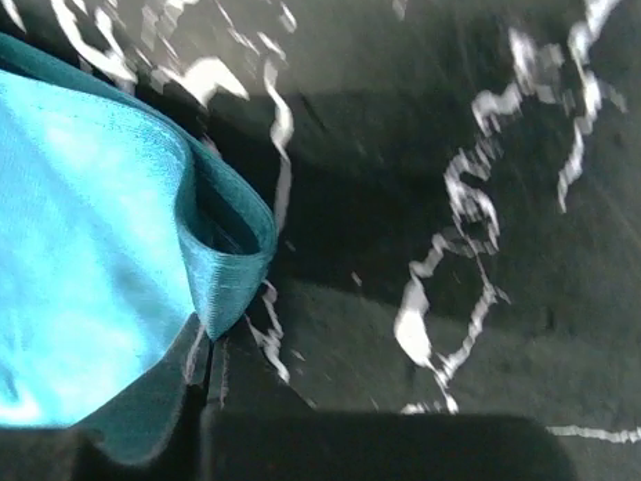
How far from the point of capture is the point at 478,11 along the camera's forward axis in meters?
0.108

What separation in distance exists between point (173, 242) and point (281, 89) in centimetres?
5.8

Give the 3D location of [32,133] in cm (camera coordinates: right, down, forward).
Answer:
(-8.4, -3.1, 16.6)

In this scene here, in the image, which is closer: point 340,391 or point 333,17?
point 333,17

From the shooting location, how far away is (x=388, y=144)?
12.9cm

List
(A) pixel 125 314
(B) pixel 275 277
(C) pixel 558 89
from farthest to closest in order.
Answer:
(A) pixel 125 314 → (B) pixel 275 277 → (C) pixel 558 89

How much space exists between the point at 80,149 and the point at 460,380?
0.390 feet

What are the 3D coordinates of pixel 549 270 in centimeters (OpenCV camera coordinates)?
(4.7, 0.6, 13.0)

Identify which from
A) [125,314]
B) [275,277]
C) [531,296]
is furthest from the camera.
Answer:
[125,314]

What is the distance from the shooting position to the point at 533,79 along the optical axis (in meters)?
0.111

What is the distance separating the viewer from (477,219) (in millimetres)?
130

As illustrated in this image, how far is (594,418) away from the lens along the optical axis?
0.480 feet

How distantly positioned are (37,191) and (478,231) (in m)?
0.131

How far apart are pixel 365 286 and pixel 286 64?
5.8 cm

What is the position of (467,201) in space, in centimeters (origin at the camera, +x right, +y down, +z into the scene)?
(3.0, -0.8, 12.9)

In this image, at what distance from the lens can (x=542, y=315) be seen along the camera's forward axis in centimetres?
13.7

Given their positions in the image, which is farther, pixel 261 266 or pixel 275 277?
pixel 275 277

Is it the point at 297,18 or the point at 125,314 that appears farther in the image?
the point at 125,314

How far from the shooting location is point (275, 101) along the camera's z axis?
134 mm

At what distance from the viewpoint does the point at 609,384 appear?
13.9 cm

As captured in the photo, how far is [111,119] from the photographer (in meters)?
0.150

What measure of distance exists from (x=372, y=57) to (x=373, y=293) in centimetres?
5.9

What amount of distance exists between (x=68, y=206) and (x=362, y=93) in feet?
0.337
